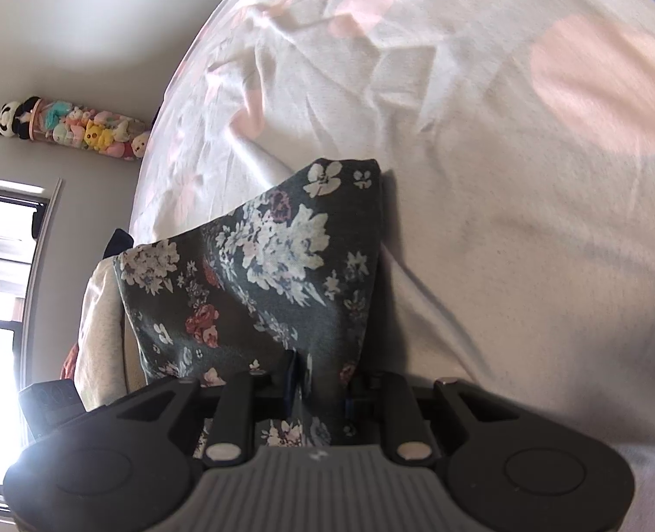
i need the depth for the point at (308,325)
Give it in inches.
4.9 inches
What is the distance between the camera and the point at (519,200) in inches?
4.0 inches
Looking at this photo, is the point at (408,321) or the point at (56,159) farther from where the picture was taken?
The point at (56,159)
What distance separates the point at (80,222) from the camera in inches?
55.0 inches
